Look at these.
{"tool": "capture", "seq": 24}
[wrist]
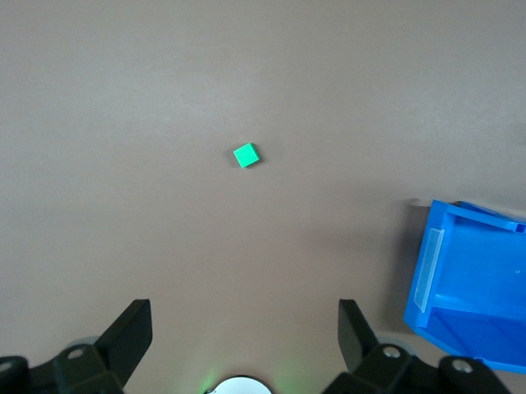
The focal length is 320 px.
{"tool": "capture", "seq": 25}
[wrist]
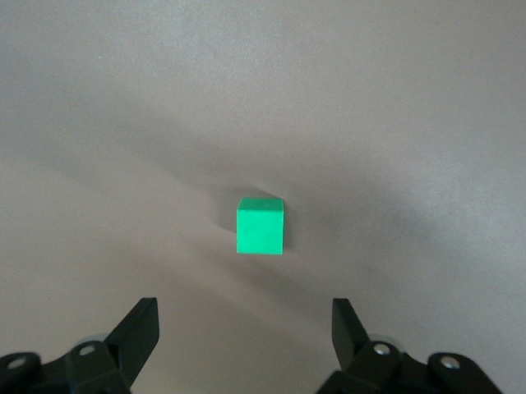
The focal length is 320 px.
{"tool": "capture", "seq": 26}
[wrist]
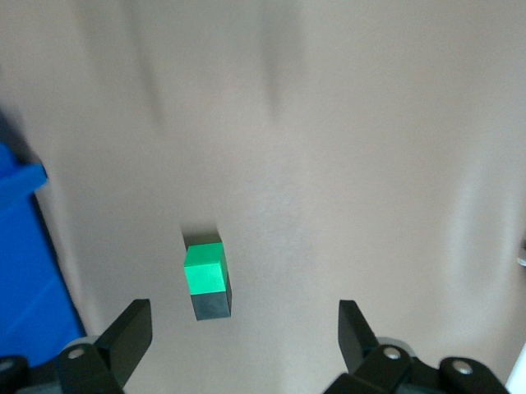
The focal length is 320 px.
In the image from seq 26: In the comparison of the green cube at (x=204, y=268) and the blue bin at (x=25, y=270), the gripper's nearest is the green cube.
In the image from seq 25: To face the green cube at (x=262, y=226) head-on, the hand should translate 0.8 cm right and 3.9 cm up.
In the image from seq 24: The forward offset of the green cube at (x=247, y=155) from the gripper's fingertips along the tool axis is 43.0 cm.
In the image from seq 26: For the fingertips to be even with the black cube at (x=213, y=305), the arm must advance 13.1 cm.
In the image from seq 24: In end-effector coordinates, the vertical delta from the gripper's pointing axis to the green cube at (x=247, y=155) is 10.7 cm up.
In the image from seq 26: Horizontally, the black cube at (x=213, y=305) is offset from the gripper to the left.
